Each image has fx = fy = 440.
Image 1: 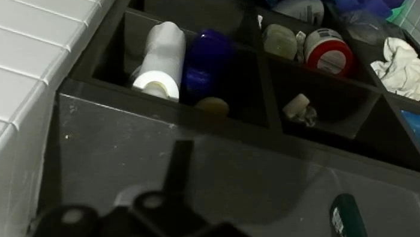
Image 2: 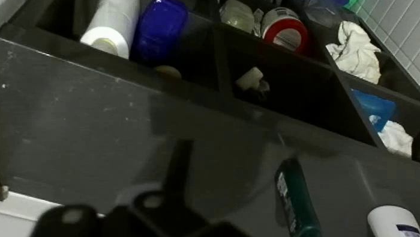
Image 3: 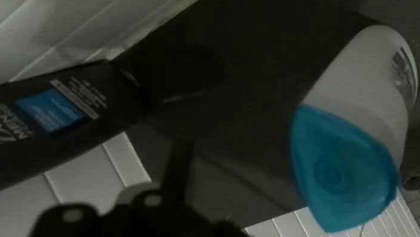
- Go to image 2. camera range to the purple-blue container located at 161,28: 73.2 centimetres
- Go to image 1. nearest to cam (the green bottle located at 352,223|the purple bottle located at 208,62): The green bottle
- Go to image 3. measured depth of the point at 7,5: 23.6 centimetres
